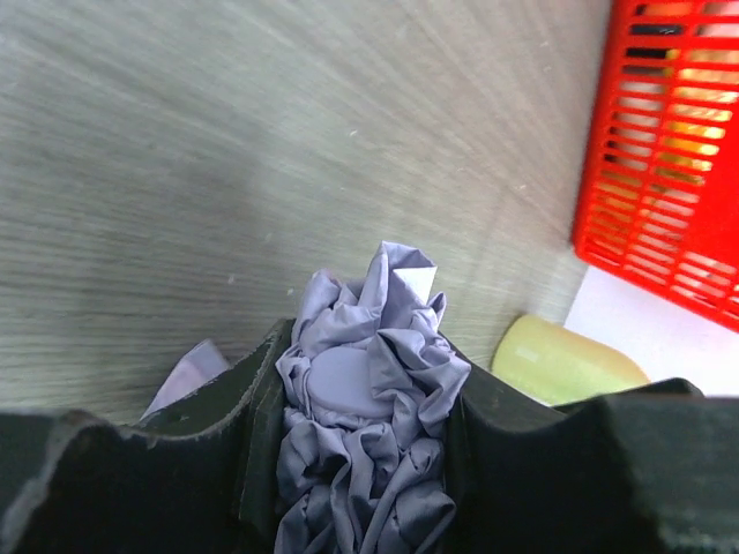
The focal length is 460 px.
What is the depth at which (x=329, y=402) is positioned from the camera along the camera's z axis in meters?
0.08

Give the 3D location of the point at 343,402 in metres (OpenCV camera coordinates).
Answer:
(-0.005, 0.024, 0.088)

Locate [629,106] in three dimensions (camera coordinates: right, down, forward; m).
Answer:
(0.242, -0.161, 0.419)

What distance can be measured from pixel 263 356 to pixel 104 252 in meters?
0.07

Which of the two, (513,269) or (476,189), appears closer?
(476,189)

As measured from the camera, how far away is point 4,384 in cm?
13.3

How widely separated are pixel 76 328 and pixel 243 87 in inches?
3.84

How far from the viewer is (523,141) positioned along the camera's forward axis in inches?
13.72

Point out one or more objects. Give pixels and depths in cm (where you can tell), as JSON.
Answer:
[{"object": "crumpled lavender fabric", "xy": [370, 392]}, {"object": "pale yellow-green cylinder", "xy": [566, 364], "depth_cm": 44.1}]

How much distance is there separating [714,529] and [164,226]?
15.9 cm

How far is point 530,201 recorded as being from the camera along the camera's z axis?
403 mm

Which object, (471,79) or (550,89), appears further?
(550,89)

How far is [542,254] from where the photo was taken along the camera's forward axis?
1.584ft

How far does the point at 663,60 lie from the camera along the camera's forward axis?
37.9 cm

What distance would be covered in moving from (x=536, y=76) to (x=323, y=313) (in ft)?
0.96

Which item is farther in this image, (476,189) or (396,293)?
(476,189)

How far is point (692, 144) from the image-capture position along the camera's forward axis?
39.7cm

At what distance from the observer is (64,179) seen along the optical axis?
0.416ft
